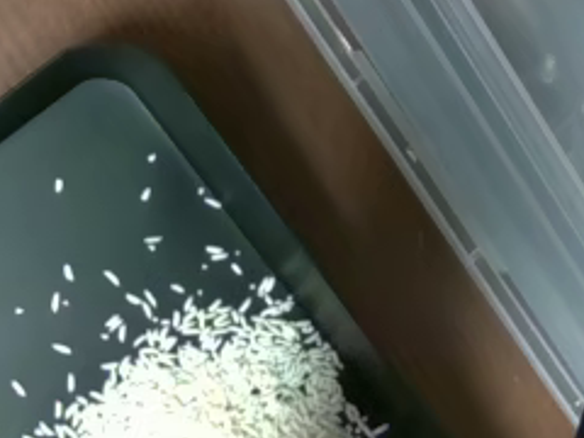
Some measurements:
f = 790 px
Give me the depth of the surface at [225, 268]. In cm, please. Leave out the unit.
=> 29.1
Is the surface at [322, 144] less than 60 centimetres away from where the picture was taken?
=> Yes.
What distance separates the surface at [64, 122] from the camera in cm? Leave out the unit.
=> 26.8
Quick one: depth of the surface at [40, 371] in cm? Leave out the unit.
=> 27.6
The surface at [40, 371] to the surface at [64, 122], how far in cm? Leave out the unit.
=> 8.8
